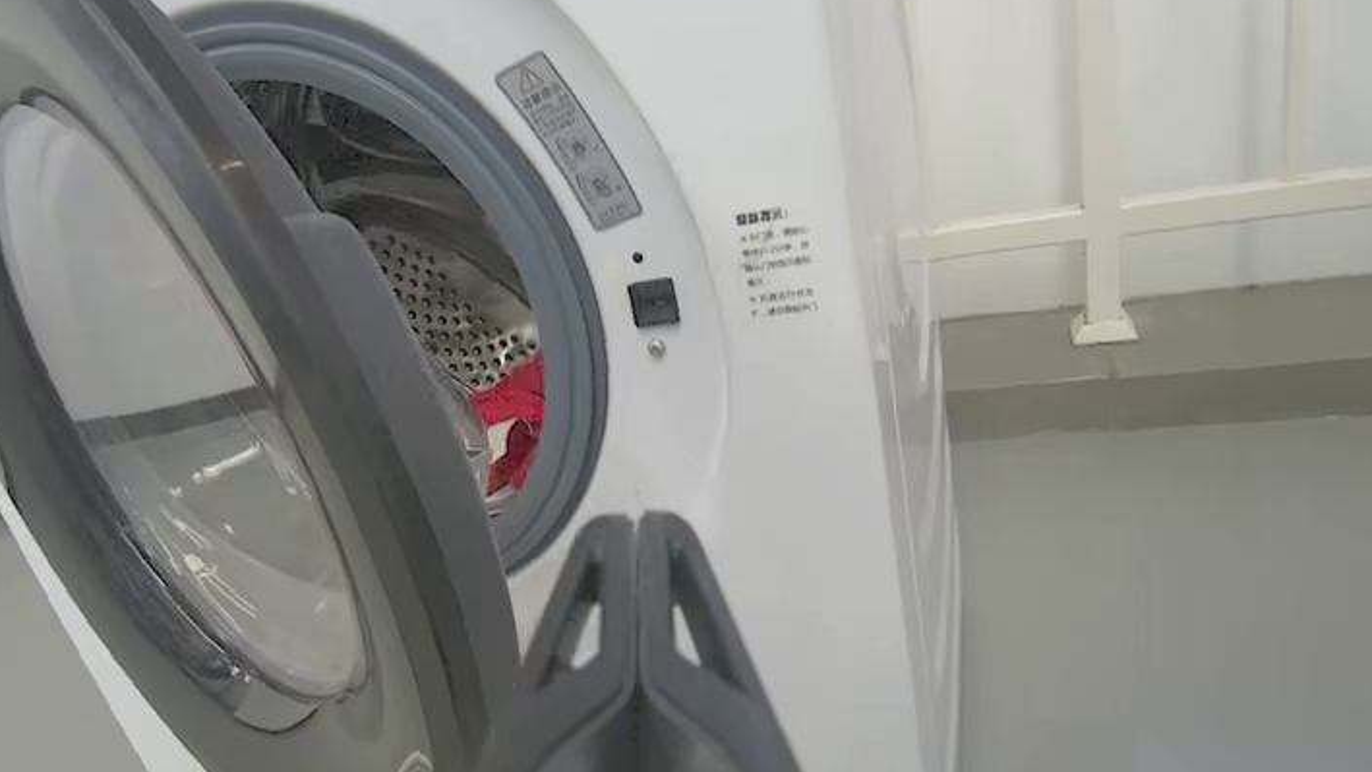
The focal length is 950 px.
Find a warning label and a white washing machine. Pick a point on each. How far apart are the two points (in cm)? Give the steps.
Warning label: at (540, 95), depth: about 39.0 cm
White washing machine: at (635, 120), depth: about 37.9 cm
Offset across the image: about 4.1 cm
Depth offset = 39.0 - 37.9 = 1.1 cm
Distance = sqrt(offset across the image^2 + depth offset^2) = sqrt(4.1^2 + 1.1^2) = 4.2 cm
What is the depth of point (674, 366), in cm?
42.5
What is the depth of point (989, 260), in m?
1.094
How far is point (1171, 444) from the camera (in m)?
1.021
